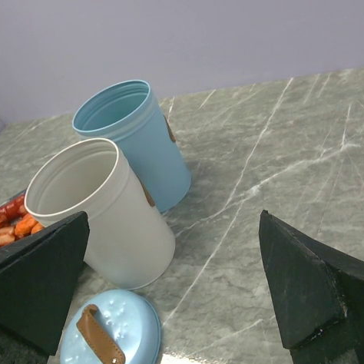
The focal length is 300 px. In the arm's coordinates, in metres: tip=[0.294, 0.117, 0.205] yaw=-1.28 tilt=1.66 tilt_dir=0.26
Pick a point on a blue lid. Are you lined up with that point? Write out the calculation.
Blue lid: pixel (112, 335)
Going straight down, the gripper lands at: (251, 345)
Gap right in the picture: about -0.133 m
Gap up in the picture: about 0.015 m
Picture right, in the arm's axes = (cos(yaw), sin(yaw)) = (cos(-1.28), sin(-1.28)) = (0.287, -0.958)
Picture up, in the arm's axes = (-sin(yaw), cos(yaw)) = (0.958, 0.287)
Move = gap right * picture right + gap up * picture up = -0.133 * (0.287, -0.958) + 0.015 * (0.958, 0.287) = (-0.024, 0.132) m
New position = tip + move = (0.294, 0.117) + (-0.024, 0.132) = (0.270, 0.249) m
Distance to move = sqrt((-0.024)^2 + 0.132^2) = 0.134 m
Lined up (within 0.02 m)? 0.134 >= 0.02, so no
